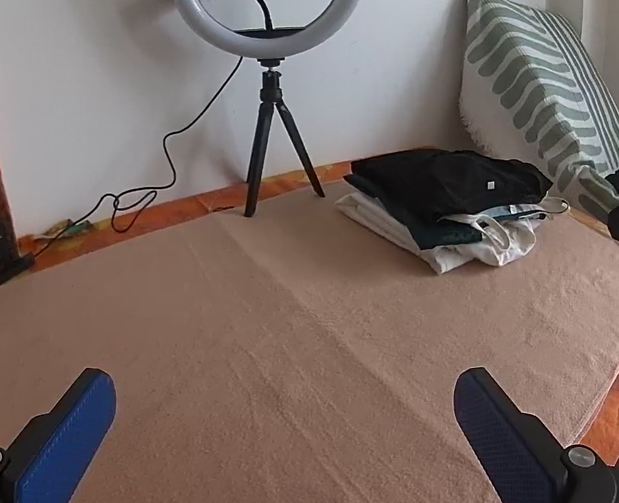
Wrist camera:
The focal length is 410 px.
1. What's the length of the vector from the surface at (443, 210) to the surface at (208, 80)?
396 millimeters
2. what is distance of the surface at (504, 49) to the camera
739 millimeters
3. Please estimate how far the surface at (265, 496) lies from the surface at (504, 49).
919 millimeters
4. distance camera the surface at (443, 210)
452 millimeters
